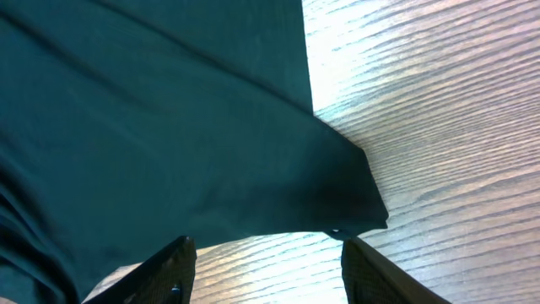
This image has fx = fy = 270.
[request] The gripper must shift which way to line up with the fabric seen at column 167, row 144, left or right?
[reply] left
[request] If the hand keeps moving straight where it points, how far until the fingertips are level with the fabric seen at column 167, row 144? No need to be exact. Spell it out.
[reply] seventeen centimetres
